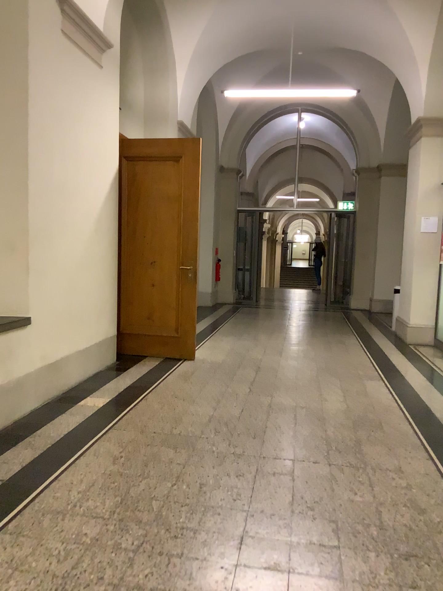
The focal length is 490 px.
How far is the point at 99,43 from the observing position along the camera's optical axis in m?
4.36

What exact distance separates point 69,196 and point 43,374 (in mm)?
1419

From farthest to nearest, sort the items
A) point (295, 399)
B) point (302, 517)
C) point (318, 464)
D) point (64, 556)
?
1. point (295, 399)
2. point (318, 464)
3. point (302, 517)
4. point (64, 556)

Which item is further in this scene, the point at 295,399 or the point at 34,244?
the point at 295,399

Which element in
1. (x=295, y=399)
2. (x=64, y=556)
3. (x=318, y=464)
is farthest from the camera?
(x=295, y=399)

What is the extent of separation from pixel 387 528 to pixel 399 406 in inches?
70.5

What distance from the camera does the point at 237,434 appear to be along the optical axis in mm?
3178

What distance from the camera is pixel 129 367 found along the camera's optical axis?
15.6ft

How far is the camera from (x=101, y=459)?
2.73m

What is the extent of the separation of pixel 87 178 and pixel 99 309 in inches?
48.7

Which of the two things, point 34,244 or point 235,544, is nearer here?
point 235,544

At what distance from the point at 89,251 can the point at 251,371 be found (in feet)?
6.25

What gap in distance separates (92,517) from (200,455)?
32.2 inches

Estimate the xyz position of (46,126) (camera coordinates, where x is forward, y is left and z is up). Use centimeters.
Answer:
(355, 126, 117)

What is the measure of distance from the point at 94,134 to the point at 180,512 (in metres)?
3.41

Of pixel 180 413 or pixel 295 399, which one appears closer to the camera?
pixel 180 413

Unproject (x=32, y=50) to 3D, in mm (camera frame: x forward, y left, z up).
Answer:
(3357, 1291, 1632)

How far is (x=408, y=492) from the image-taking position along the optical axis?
2500 millimetres

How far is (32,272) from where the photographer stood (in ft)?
11.4

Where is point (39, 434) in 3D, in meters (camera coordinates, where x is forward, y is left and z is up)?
(3.07, 1.14, -0.91)

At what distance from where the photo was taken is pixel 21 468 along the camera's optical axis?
102 inches

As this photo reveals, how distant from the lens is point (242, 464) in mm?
2738

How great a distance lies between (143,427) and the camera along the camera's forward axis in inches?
128
